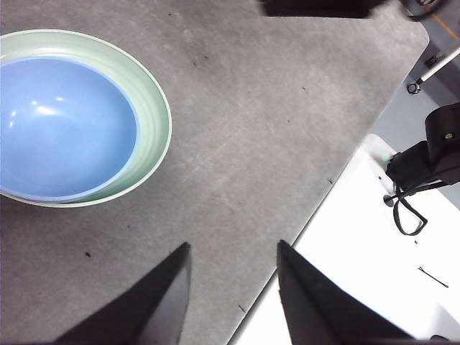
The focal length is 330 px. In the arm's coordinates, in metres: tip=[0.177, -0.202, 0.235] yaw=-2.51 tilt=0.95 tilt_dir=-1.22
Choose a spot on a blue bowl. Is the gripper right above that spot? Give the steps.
Blue bowl: pixel (70, 129)
Spot straight below the gripper: (151, 319)
Gap right in the image: about -0.102 m
Gap up in the image: about 0.160 m
Image right, in the arm's axes = (cos(yaw), sin(yaw)) = (cos(-2.51), sin(-2.51)) = (-0.807, -0.590)
Image up, in the arm's axes = (-sin(yaw), cos(yaw)) = (0.590, -0.807)
Move = gap right * image right + gap up * image up = -0.102 * (-0.807, -0.590) + 0.160 * (0.590, -0.807) = (0.177, -0.069) m
Goal = tip + move = (0.177, -0.202) + (0.177, -0.069) = (0.354, -0.271) m
Length of the move = sqrt(0.177^2 + (-0.069)^2) = 0.190 m
Lined up (within 0.02 m)? 0.190 >= 0.02, so no
